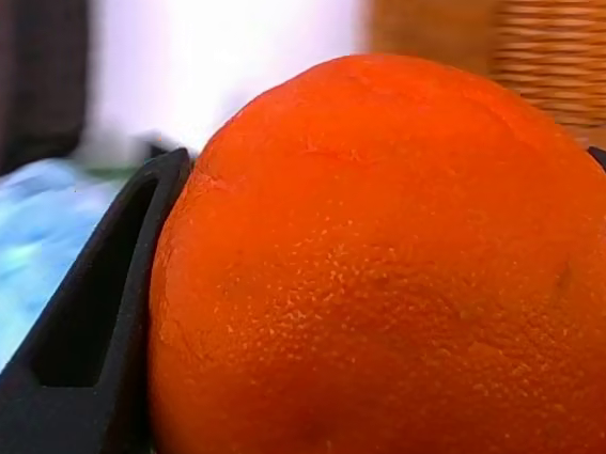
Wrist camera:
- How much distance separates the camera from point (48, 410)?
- 8.1 centimeters
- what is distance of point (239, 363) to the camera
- 8.1 centimeters
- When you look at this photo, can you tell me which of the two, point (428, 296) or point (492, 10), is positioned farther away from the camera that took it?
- point (492, 10)
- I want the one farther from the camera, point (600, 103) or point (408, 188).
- point (600, 103)
